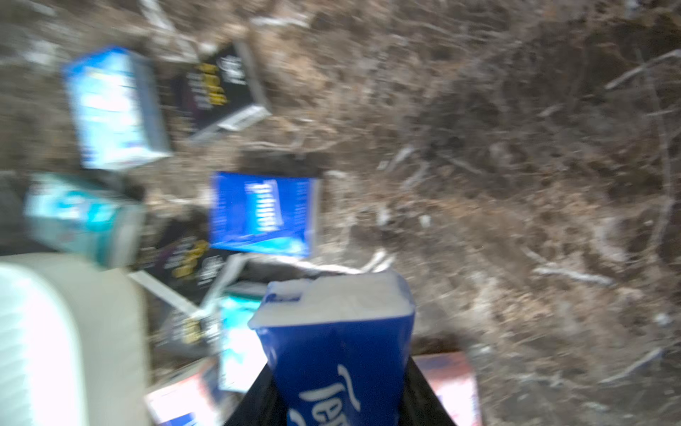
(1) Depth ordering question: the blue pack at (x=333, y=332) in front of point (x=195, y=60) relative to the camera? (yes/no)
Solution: Yes.
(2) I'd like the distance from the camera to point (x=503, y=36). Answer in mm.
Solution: I'd say 158 mm.
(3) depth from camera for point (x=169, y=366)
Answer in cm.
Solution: Approximately 22.7 cm.
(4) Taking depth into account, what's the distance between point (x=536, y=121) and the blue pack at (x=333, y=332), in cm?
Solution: approx 19.0 cm
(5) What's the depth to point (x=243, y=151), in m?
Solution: Its depth is about 0.194 m.
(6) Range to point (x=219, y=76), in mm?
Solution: Its depth is about 169 mm.
